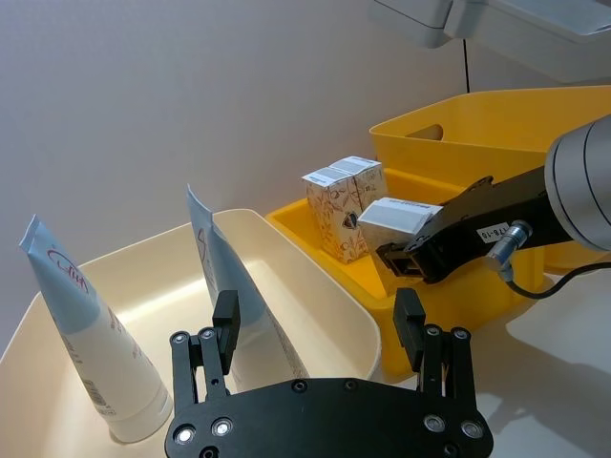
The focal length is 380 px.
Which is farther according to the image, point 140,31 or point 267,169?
point 267,169

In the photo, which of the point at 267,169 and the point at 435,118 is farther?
the point at 435,118

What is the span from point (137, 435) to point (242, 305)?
17.5 centimetres

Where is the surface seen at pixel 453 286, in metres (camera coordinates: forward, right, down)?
(0.261, 0.104, 0.039)

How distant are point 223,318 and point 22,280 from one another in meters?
0.381

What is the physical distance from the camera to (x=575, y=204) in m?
0.152

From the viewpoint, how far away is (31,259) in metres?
0.208

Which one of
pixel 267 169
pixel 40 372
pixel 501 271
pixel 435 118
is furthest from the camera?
pixel 435 118

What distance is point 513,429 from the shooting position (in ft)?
0.737

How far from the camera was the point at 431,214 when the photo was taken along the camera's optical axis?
266mm

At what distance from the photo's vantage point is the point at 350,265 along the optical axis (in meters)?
0.430

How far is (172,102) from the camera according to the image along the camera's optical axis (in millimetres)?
423

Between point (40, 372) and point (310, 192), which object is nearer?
point (40, 372)

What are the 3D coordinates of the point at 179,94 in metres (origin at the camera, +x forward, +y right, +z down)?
(0.424, -0.141, -0.154)

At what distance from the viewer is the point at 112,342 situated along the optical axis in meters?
0.253

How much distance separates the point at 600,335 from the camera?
0.882 ft

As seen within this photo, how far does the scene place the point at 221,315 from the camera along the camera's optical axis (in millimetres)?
163

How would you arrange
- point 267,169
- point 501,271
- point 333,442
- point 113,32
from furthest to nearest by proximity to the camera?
point 267,169 → point 113,32 → point 501,271 → point 333,442

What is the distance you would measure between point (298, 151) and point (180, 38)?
188 mm

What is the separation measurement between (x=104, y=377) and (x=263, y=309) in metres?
0.140

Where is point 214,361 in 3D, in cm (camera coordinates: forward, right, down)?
(14.6, -3.5, 5.1)

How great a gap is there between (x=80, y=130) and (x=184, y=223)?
0.151m

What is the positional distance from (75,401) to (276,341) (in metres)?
0.246
